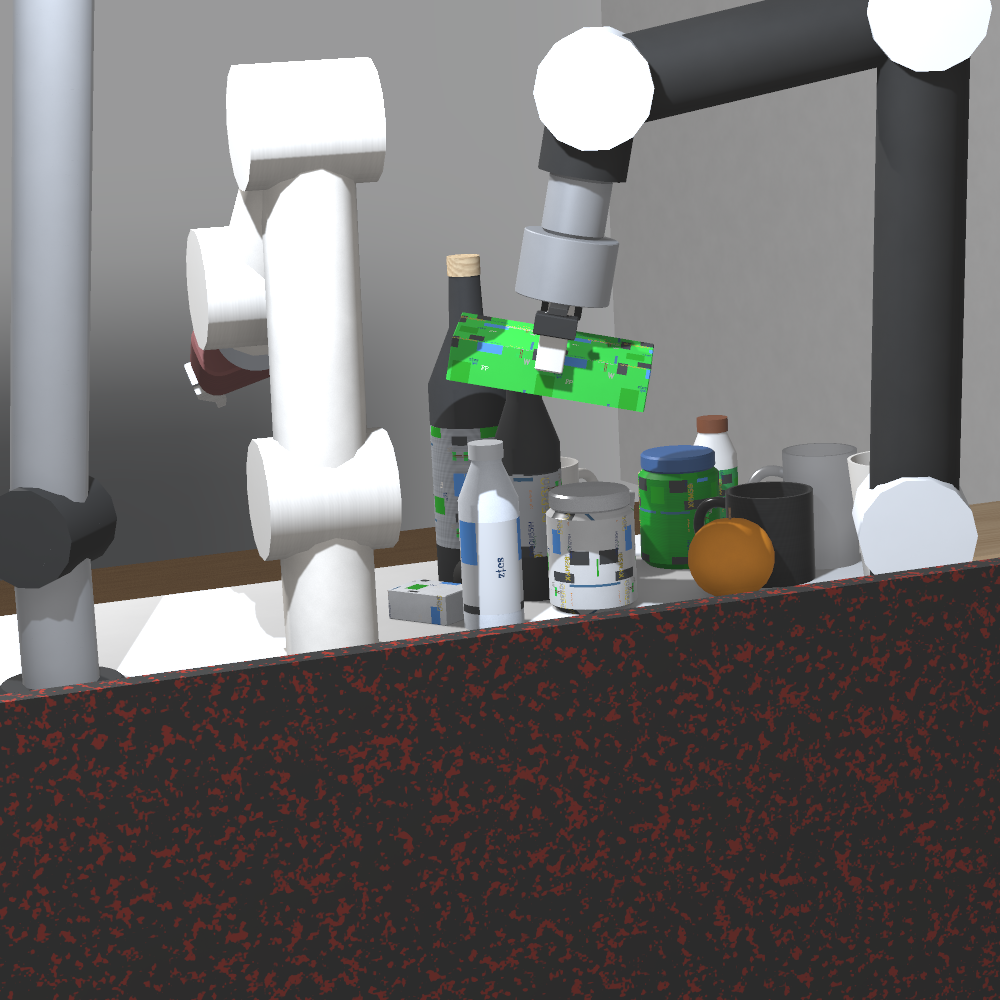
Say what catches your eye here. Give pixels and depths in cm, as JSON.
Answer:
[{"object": "jar", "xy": [591, 548], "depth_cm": 238.2}, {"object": "box", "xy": [427, 602], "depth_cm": 239.3}]

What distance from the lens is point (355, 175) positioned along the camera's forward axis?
2.05m

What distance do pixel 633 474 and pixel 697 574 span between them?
532.2 cm

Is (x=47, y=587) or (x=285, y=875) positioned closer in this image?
(x=285, y=875)

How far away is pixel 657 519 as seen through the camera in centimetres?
254.8

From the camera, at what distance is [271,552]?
6.877ft

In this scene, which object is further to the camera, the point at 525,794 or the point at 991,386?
the point at 991,386

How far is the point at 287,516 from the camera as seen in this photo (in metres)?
2.08

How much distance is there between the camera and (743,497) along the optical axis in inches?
96.89

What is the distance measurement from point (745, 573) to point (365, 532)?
0.43m

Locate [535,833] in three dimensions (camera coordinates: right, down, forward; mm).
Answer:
(24, 226, 1880)

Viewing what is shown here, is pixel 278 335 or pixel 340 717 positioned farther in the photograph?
pixel 278 335

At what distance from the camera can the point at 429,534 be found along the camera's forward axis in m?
7.21

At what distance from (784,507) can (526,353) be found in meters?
0.36

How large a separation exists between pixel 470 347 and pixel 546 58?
0.24 m

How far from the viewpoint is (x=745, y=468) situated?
721.3cm

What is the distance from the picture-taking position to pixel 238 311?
2096 mm

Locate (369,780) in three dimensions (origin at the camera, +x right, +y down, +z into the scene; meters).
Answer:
(-0.086, 0.185, 1.831)
